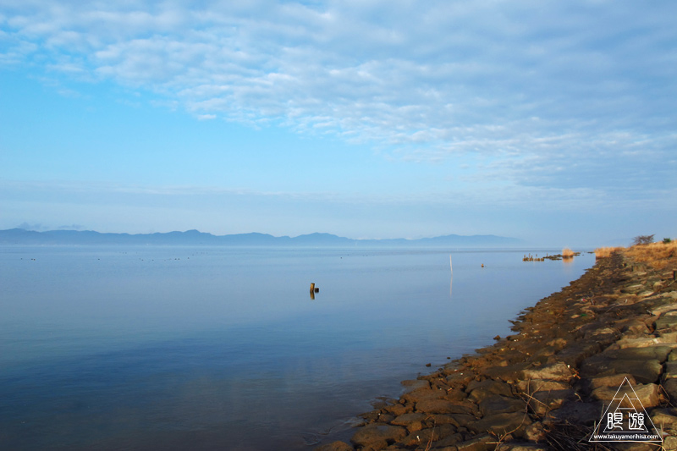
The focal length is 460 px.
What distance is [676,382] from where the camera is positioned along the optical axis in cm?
692

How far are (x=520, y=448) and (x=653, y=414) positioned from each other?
1870 mm

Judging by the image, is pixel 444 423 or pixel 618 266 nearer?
pixel 444 423

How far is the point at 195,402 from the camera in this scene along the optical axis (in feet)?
37.4

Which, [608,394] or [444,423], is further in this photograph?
[444,423]

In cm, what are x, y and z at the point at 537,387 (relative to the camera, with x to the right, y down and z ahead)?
(395, 322, 902)

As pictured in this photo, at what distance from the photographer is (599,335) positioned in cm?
1238

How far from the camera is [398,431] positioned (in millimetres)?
8633

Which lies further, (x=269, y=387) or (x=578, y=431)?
(x=269, y=387)

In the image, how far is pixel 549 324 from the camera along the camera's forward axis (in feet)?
61.7

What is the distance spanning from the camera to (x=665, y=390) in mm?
6895

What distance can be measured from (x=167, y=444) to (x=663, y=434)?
330 inches

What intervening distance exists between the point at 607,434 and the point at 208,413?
824cm

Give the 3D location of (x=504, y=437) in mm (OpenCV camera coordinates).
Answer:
(2590, 3295, 7090)

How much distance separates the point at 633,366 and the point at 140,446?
9.52 metres

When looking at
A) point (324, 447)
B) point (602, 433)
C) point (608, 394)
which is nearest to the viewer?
point (602, 433)

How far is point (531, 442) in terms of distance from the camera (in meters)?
6.49

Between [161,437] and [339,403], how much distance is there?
4.10 m

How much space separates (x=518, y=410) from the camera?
8.24 metres

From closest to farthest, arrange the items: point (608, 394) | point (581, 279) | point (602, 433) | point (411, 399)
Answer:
point (602, 433) → point (608, 394) → point (411, 399) → point (581, 279)

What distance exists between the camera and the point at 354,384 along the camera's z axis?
1273 centimetres

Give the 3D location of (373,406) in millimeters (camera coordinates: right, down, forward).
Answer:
(827, 4264, 10719)

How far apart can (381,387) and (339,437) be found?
3.50 meters
